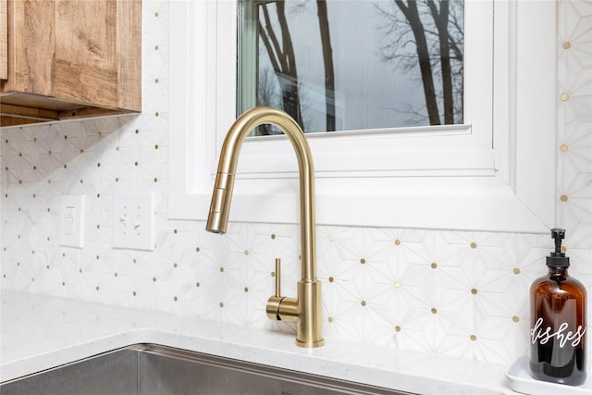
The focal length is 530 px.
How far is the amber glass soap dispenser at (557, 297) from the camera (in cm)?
68.9
